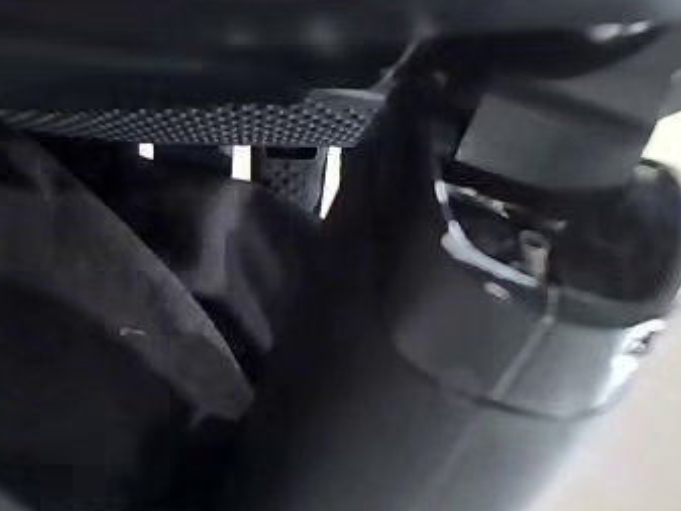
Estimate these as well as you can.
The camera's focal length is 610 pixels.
Q1. Has the surface at (498, 253) got more than 32 mm of space between it and the camera?
A1. yes

Q2. Has the surface at (619, 299) got more than 33 mm of space between it and the camera?
A2. yes

Q3. Has the surface at (526, 144) got more than 30 mm of space between it and the camera?
A3. yes

